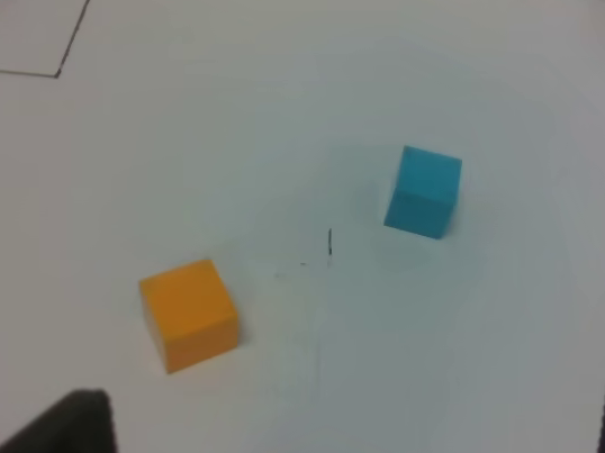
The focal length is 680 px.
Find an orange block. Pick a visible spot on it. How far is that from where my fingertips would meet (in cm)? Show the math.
Where the fingertips would meet: pixel (351, 419), depth ~ 12.0 cm
Orange block: pixel (189, 313), depth ~ 35.7 cm
Forward = object depth - fingertip depth = 35.7 - 12.0 = 23.7 cm
Right of the fingertips ~ -7.6 cm
Down from the fingertips ~ 0.5 cm
Straight-line distance = sqrt(forward**2 + right**2 + down**2) = sqrt(23.7**2 + (-7.6)**2 + 0.5**2) = 24.9 cm
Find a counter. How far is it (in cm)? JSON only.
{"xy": [473, 344], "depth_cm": 41.2}
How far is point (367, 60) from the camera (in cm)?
58.4
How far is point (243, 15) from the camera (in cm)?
60.5
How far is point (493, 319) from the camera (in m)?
0.42
